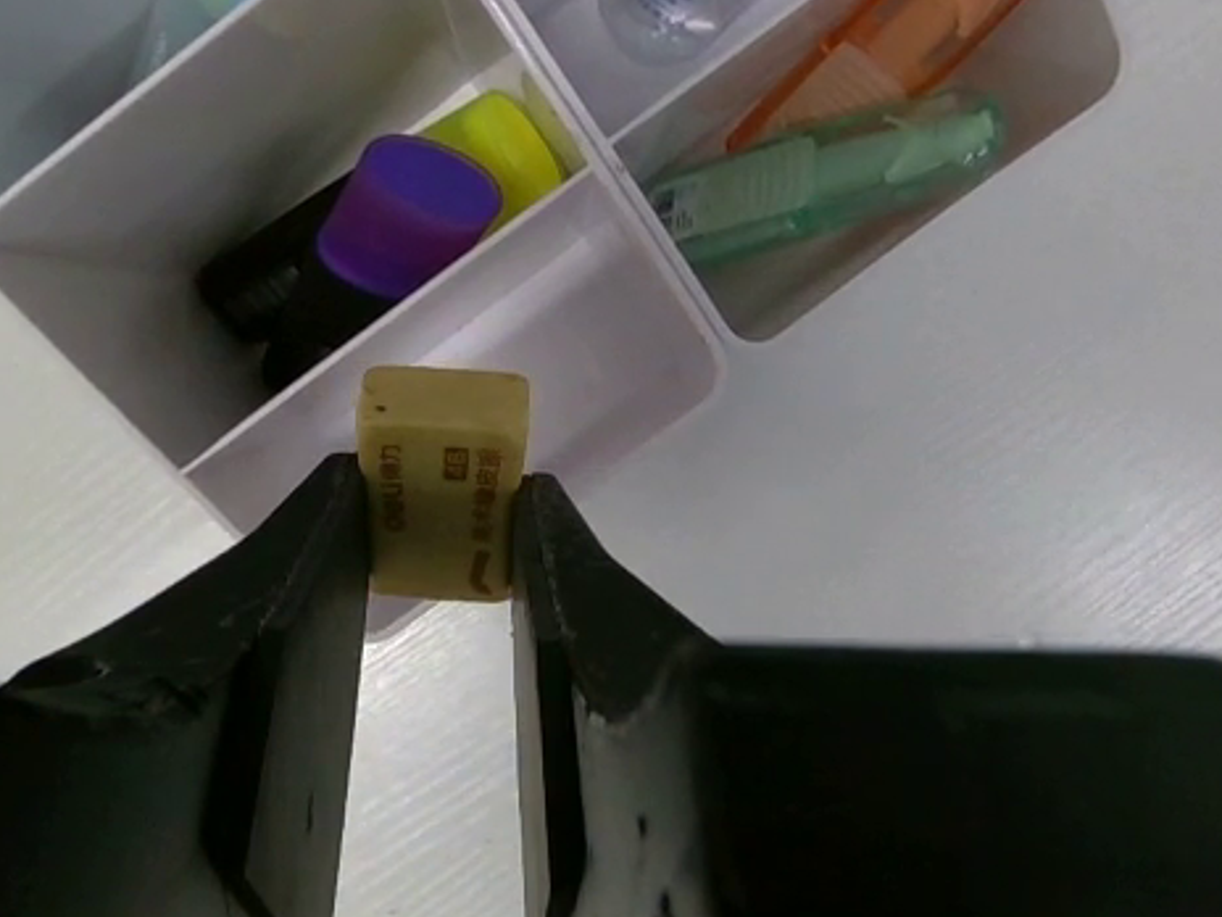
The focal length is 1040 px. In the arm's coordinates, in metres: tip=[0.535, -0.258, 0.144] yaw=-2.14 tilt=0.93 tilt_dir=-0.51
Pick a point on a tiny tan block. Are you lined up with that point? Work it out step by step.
Tiny tan block: pixel (443, 457)
Where the gripper would land, going straight down: (439, 489)
Error right in the image ≈ 0.003 m
Error up in the image ≈ 0.005 m
Image right, in the arm's axes = (cos(yaw), sin(yaw)) = (cos(-2.14), sin(-2.14)) = (-0.539, -0.842)
Image up, in the arm's axes = (-sin(yaw), cos(yaw)) = (0.842, -0.539)
Move = error right · image right + error up · image up = 0.003 · (-0.539, -0.842) + 0.005 · (0.842, -0.539) = (0.003, -0.005) m
New position = tip + move = (0.535, -0.258) + (0.003, -0.005) = (0.538, -0.263) m
Length of the move = √(0.003² + (-0.005)²) = 0.006 m
Lined up (within 0.02 m)? 0.006 < 0.02, so yes
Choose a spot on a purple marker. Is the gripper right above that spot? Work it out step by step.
Purple marker: pixel (409, 214)
Where the gripper would land, going straight down: (439, 489)
Error right in the image ≈ -0.009 m
Error up in the image ≈ 0.045 m
Image right, in the arm's axes = (cos(yaw), sin(yaw)) = (cos(-2.14), sin(-2.14)) = (-0.539, -0.842)
Image up, in the arm's axes = (-sin(yaw), cos(yaw)) = (0.842, -0.539)
Move = error right · image right + error up · image up = -0.009 · (-0.539, -0.842) + 0.045 · (0.842, -0.539) = (0.043, -0.017) m
New position = tip + move = (0.535, -0.258) + (0.043, -0.017) = (0.578, -0.275) m
Length of the move = √(0.043² + (-0.017)²) = 0.046 m
Lined up (within 0.02 m)? 0.046 ≥ 0.02, so no
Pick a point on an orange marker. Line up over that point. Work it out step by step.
Orange marker: pixel (904, 9)
Where the gripper would land, going straight down: (439, 489)
Error right in the image ≈ 0.086 m
Error up in the image ≈ 0.094 m
Image right, in the arm's axes = (cos(yaw), sin(yaw)) = (cos(-2.14), sin(-2.14)) = (-0.539, -0.842)
Image up, in the arm's axes = (-sin(yaw), cos(yaw)) = (0.842, -0.539)
Move = error right · image right + error up · image up = 0.086 · (-0.539, -0.842) + 0.094 · (0.842, -0.539) = (0.033, -0.123) m
New position = tip + move = (0.535, -0.258) + (0.033, -0.123) = (0.568, -0.381) m
Length of the move = √(0.033² + (-0.123)²) = 0.127 m
Lined up before moving (within 0.02 m)? 0.127 ≥ 0.02, so no
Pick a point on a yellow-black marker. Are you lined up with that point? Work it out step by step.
Yellow-black marker: pixel (496, 138)
Where the gripper would land, going straight down: (439, 489)
Error right in the image ≈ 0.005 m
Error up in the image ≈ 0.063 m
Image right, in the arm's axes = (cos(yaw), sin(yaw)) = (cos(-2.14), sin(-2.14)) = (-0.539, -0.842)
Image up, in the arm's axes = (-sin(yaw), cos(yaw)) = (0.842, -0.539)
Move = error right · image right + error up · image up = 0.005 · (-0.539, -0.842) + 0.063 · (0.842, -0.539) = (0.050, -0.038) m
New position = tip + move = (0.535, -0.258) + (0.050, -0.038) = (0.585, -0.296) m
Length of the move = √(0.050² + (-0.038)²) = 0.063 m
Lined up (within 0.02 m)? 0.063 ≥ 0.02, so no
